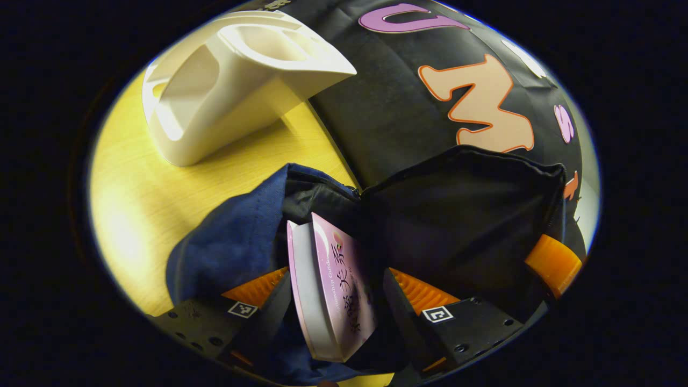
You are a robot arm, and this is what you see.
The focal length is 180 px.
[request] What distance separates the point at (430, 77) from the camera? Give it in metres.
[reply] It's about 0.273 m away.
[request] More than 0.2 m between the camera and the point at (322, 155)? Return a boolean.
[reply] true
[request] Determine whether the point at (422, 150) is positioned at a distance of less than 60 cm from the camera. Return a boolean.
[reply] true
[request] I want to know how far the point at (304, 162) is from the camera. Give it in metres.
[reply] 0.341 m.
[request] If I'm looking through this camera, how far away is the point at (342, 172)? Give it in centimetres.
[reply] Maybe 47.9 cm.
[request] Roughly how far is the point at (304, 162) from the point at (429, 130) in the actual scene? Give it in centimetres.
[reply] About 31.4 cm, straight-line.
